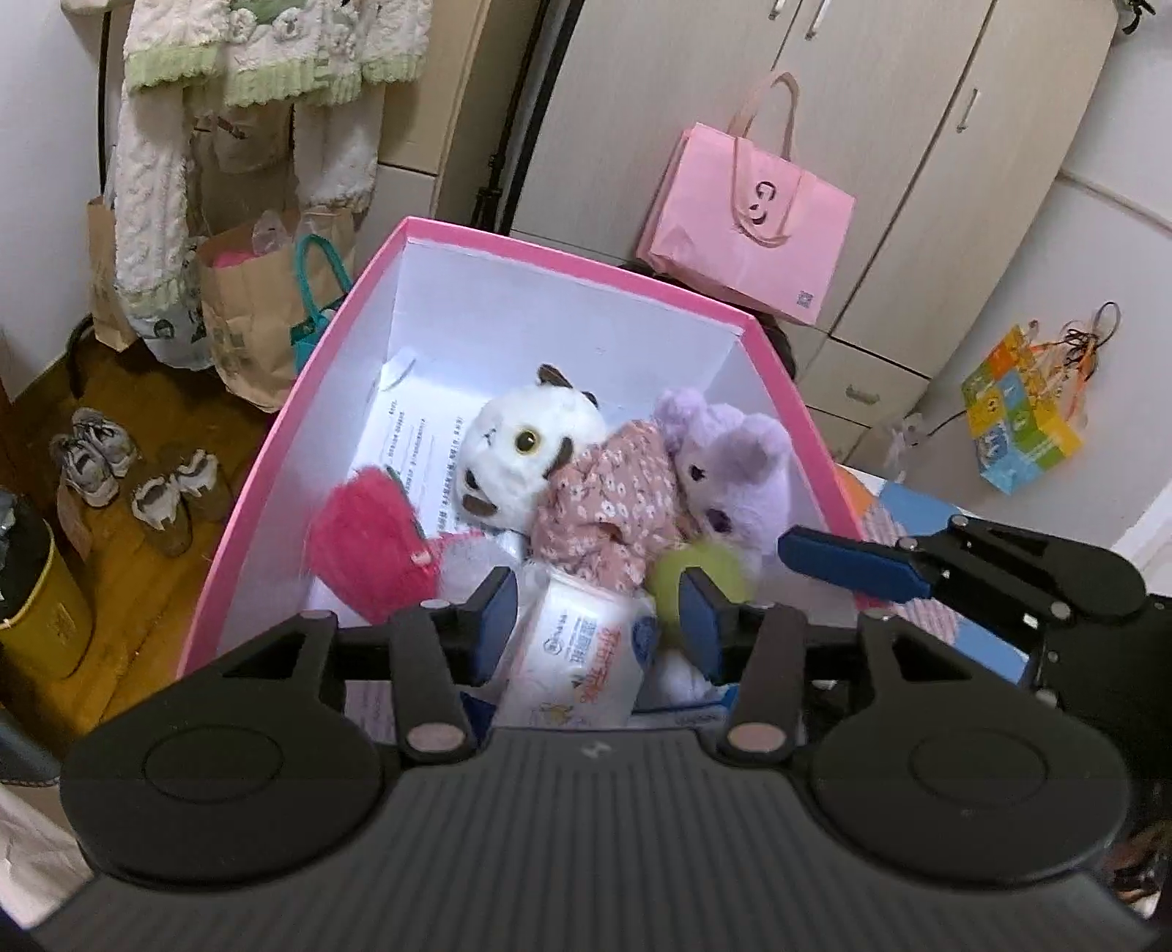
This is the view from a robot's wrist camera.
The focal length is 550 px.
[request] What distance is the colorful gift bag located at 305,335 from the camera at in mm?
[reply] 849
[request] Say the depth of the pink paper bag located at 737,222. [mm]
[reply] 816
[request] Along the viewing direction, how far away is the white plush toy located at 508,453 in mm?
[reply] 231
